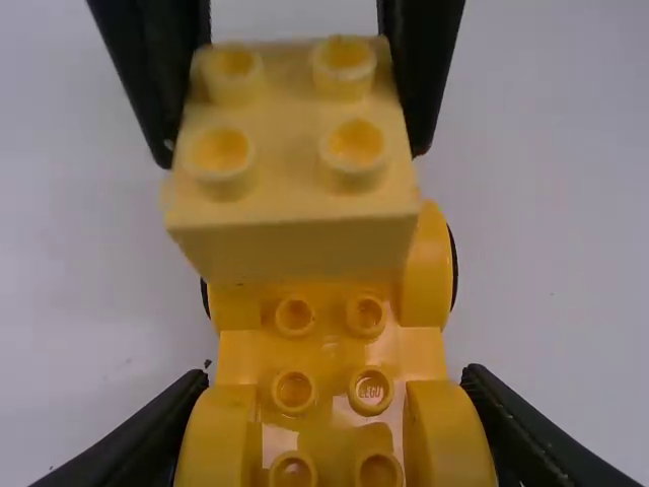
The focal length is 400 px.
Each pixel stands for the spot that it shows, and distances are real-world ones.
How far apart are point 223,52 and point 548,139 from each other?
132 mm

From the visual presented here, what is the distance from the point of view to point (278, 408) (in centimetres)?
8.0

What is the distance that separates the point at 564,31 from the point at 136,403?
0.742ft

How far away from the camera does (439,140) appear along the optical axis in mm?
148

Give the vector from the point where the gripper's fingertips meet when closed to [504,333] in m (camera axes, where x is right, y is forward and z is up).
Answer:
(0.048, 0.017, 0.010)

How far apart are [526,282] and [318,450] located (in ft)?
0.262

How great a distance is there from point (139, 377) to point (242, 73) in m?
0.085

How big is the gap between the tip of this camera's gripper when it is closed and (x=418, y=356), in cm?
2.2

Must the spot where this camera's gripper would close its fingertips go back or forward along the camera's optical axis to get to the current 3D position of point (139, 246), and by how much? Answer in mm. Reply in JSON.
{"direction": "forward", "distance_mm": 30}

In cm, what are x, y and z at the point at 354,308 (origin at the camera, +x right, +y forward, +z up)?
(0.5, 8.9, -1.4)

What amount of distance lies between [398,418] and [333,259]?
1.59 inches

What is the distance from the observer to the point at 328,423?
3.19 inches

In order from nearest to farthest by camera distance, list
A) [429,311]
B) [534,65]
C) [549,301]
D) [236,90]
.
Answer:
[236,90], [429,311], [549,301], [534,65]

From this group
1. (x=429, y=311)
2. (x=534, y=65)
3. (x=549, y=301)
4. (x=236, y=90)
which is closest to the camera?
(x=236, y=90)

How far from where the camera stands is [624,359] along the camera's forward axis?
0.109 m

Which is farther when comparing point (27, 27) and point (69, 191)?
point (27, 27)

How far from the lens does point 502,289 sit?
0.119 m

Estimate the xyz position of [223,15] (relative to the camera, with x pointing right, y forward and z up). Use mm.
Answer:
(-52, 185, 109)

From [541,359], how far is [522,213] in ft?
0.160

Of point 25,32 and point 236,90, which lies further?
point 25,32

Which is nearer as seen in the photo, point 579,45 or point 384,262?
point 384,262

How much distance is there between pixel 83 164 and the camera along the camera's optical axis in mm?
141

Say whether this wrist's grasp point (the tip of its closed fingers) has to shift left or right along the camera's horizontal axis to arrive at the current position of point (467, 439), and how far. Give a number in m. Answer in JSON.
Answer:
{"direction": "right", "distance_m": 0.023}

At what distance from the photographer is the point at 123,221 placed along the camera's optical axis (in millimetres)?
129

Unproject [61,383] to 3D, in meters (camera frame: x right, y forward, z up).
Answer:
(-0.073, 0.105, -0.036)

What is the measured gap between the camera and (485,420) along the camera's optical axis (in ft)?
0.251

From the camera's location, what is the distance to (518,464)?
66mm
